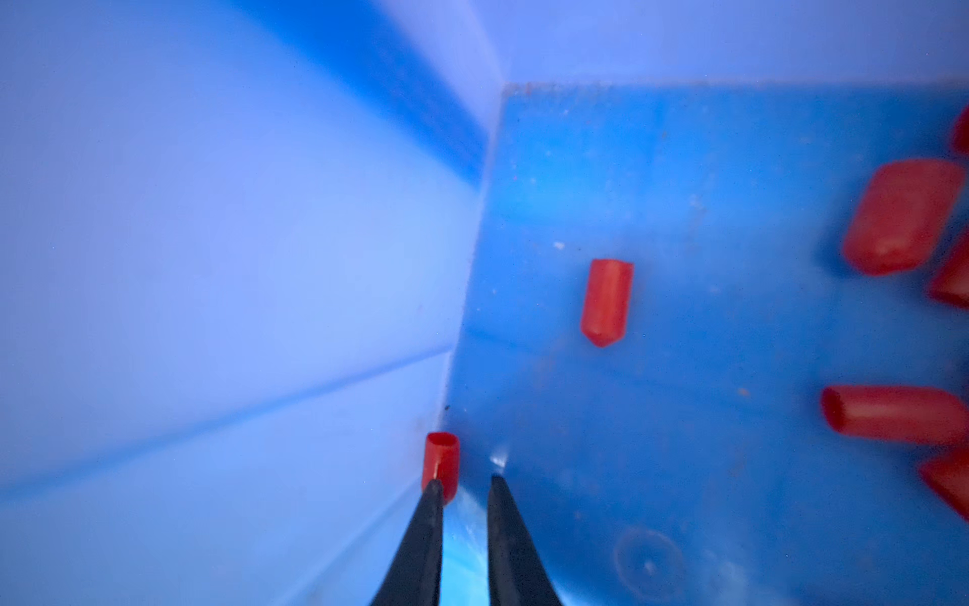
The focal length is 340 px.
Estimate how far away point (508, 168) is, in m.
0.100
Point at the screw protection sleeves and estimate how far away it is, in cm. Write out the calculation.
Pixel: (606, 301)
Edges: (599, 347), (614, 259)
Size in pixels = sqrt((614 - 599)^2 + (347 - 259)^2) = 89 px
Actual size: about 2.2 cm
Depth = focal length * actual size / size in pixels = 340 * 2.2 / 89 = 8.4 cm
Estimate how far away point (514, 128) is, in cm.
9.8
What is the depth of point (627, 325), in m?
0.090
